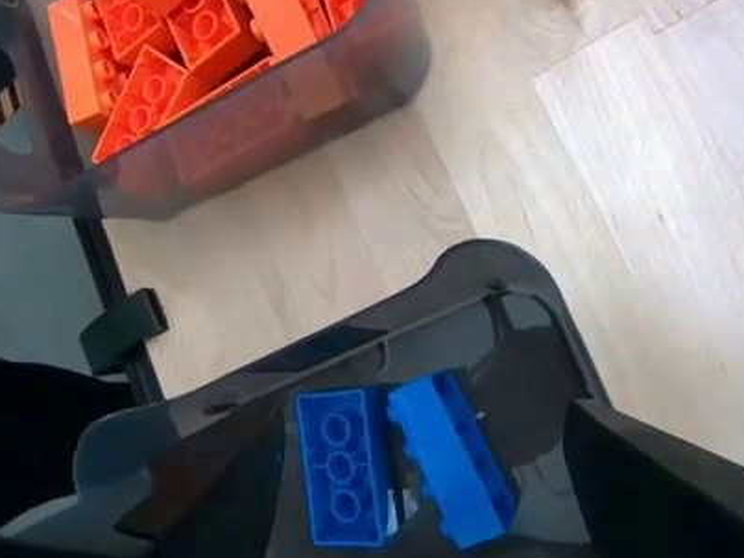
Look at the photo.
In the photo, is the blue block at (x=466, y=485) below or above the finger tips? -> below
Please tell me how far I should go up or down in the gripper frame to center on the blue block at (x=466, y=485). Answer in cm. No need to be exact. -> 8 centimetres down
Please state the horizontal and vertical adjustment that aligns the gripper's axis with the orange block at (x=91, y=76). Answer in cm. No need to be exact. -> 15 centimetres left / 6 centimetres up
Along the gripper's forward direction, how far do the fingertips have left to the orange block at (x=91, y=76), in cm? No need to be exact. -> roughly 22 centimetres
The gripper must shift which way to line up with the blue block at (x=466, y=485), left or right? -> right
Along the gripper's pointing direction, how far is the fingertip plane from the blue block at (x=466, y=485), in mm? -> roughly 89 millimetres
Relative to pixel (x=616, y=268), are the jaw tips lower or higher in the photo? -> lower
